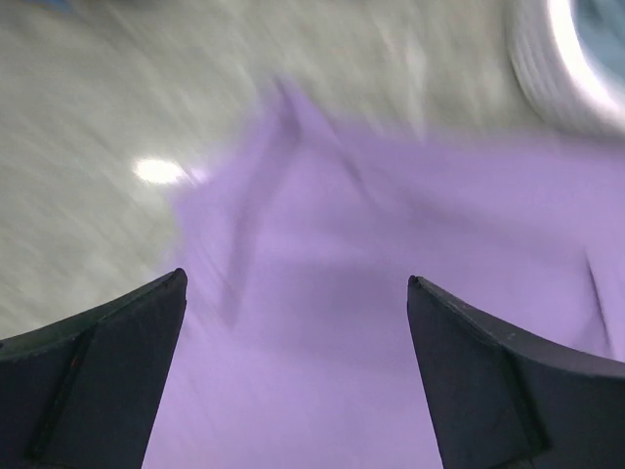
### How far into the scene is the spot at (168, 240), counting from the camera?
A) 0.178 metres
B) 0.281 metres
B) 0.281 metres

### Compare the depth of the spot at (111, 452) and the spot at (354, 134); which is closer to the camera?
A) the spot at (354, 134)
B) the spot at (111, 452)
B) the spot at (111, 452)

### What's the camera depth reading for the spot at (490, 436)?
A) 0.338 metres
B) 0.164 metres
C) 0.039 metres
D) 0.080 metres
D) 0.080 metres

